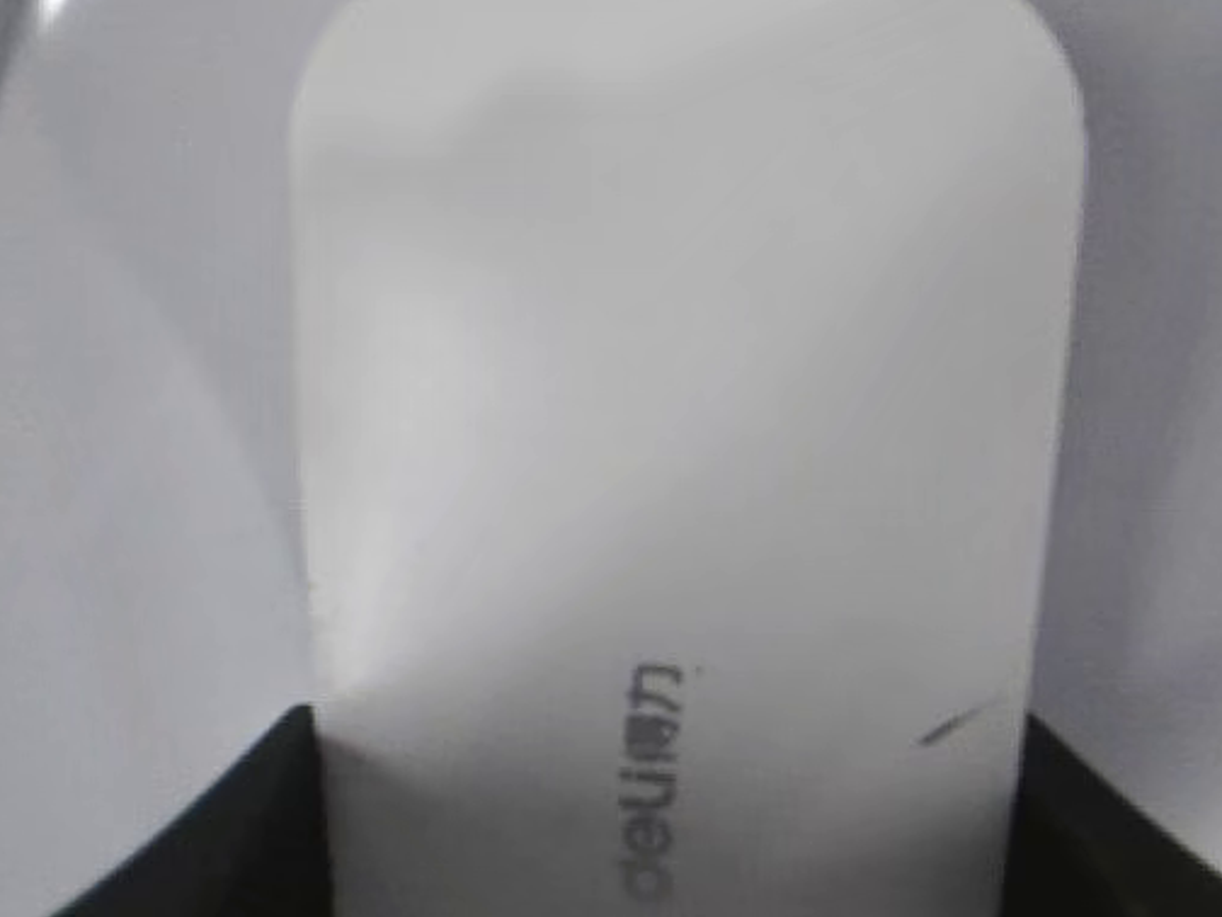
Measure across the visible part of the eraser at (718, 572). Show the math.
True size ≈ 5.9 cm
Endpoints: (311, 572), (1041, 572)
Apparent size = 1041 - 311 = 730 px
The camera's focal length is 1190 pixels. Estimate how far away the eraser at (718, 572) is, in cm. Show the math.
Distance = focal length × true size / apparent size = 1190 × 5.9 / 730 = 9.6 cm
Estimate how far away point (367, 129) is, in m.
0.089
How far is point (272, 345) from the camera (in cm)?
12.9
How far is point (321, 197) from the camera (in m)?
0.091
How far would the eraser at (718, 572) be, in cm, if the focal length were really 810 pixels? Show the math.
Distance = focal length × true size / apparent size = 810 × 5.9 / 730 = 6.5 cm
